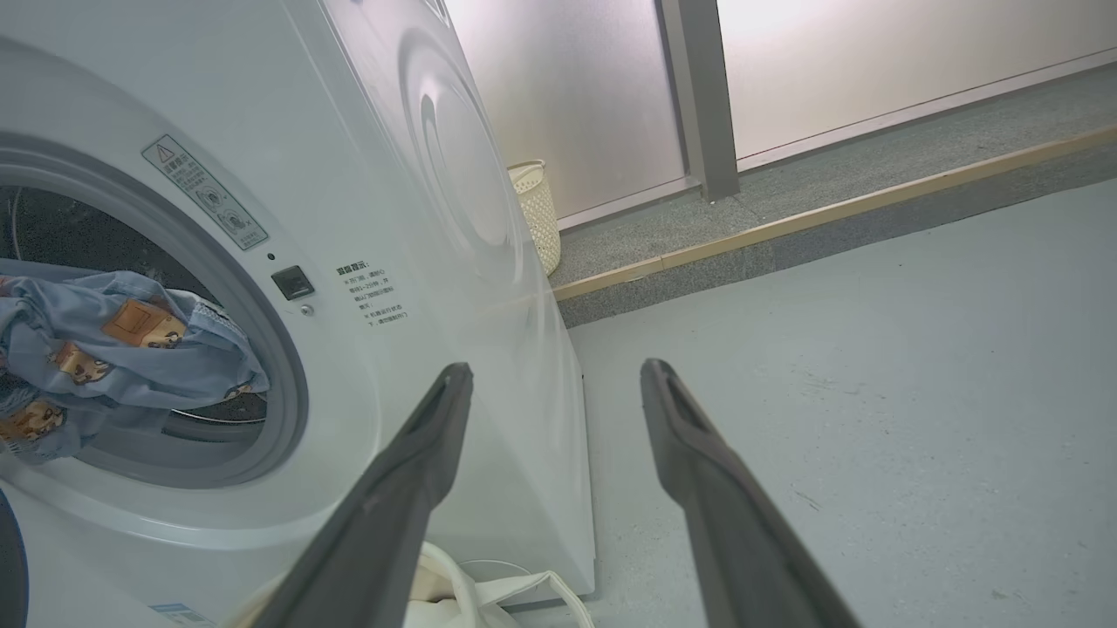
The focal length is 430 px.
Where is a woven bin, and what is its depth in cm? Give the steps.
Pixel: (537, 208)
Opposite edges: (525, 161), (550, 273)
Apparent span = √((550 - 525)² + (273 - 161)²) = 115 px
Actual span ≈ 26.5 cm
Distance = focal length × actual span / apparent span = 430 × 26.5 / 115 = 99.1 cm
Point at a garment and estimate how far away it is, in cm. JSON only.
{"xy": [113, 348], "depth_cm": 29.1}
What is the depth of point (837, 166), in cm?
103.2
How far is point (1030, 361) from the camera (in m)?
0.57
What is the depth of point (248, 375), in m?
0.34
